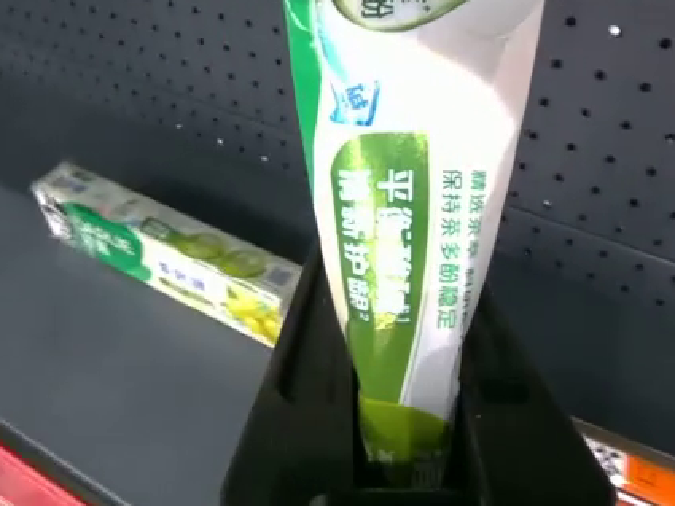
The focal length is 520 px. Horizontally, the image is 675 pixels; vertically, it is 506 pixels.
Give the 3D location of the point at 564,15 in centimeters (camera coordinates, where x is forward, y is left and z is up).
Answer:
(28.5, -12.6, 13.2)

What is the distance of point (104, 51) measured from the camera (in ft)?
1.64

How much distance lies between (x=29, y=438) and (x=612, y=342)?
384 millimetres

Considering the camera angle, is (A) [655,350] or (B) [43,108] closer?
(A) [655,350]

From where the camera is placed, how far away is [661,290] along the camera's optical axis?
0.36 metres

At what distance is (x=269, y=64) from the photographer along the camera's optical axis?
1.350ft

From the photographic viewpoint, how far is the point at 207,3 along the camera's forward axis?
40.5cm

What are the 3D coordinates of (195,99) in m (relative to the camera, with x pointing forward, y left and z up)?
(0.480, 0.130, 0.140)

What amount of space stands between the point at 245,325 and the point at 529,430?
0.980 feet

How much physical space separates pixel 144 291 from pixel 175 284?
0.04m

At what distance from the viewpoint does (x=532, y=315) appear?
37.5 cm

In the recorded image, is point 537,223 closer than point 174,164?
Yes

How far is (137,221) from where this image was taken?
374mm

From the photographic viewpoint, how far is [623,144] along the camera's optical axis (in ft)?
1.02

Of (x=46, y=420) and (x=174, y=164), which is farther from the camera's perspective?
(x=174, y=164)

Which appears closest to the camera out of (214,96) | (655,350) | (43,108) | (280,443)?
(280,443)

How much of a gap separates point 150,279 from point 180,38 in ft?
0.68

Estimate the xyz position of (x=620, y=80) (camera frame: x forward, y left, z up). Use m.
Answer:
(0.291, -0.161, 0.098)

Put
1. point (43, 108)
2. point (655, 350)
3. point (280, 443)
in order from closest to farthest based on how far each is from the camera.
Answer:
point (280, 443) → point (655, 350) → point (43, 108)

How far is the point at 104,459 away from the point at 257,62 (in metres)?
0.30

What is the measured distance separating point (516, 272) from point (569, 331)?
61 millimetres

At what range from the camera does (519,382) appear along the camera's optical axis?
81 mm

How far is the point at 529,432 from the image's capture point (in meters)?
0.07
